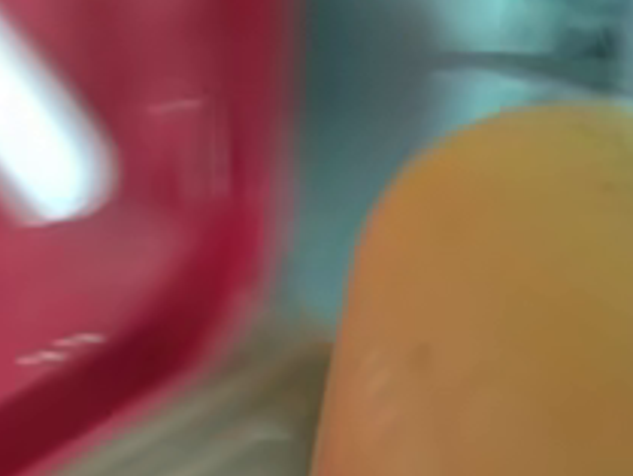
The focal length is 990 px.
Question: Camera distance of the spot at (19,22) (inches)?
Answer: 7.8 in.

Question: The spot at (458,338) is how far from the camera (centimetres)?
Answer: 8.0 cm.

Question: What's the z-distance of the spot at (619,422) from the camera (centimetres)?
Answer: 6.1 cm.

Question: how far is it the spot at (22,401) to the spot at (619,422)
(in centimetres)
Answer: 19.9 cm.

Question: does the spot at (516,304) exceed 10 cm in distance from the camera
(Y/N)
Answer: N.

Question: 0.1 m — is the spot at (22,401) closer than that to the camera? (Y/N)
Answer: N.

